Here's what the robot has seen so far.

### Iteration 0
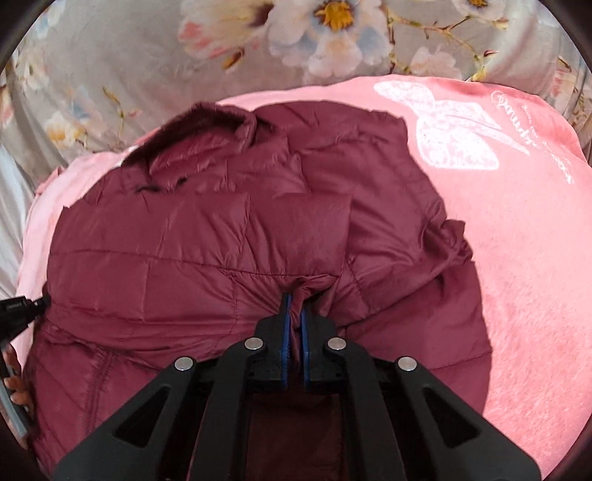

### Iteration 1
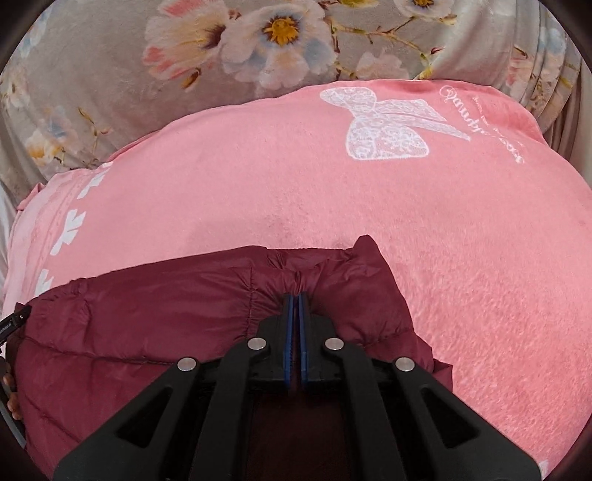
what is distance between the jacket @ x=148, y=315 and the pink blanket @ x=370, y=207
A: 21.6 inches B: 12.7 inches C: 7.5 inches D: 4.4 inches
C: 7.5 inches

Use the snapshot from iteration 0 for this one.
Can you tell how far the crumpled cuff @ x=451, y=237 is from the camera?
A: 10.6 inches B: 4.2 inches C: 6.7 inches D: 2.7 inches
B: 4.2 inches

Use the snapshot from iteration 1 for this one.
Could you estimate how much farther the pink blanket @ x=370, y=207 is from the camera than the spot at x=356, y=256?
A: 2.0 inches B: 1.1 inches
A: 2.0 inches

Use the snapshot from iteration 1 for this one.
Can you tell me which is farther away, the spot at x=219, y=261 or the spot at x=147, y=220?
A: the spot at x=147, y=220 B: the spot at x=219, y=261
A: the spot at x=147, y=220

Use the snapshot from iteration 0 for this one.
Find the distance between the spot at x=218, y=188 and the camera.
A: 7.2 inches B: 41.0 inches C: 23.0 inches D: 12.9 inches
A: 7.2 inches

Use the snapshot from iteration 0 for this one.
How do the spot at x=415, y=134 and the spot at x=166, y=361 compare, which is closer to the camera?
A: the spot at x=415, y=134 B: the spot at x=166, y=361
B: the spot at x=166, y=361

